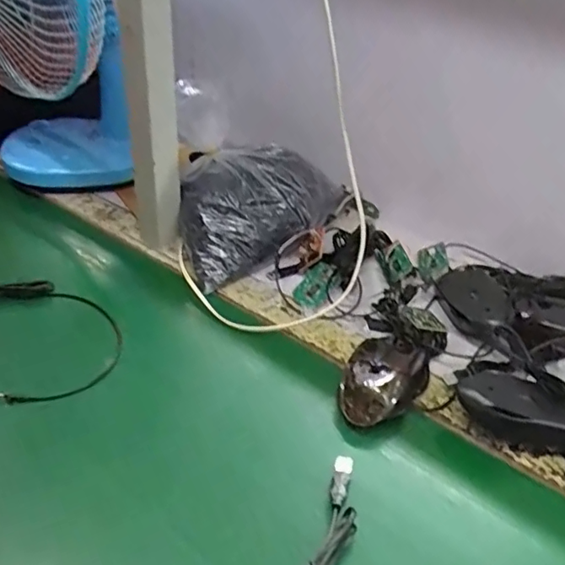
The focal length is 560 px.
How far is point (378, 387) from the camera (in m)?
0.501
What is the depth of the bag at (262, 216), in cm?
69.7
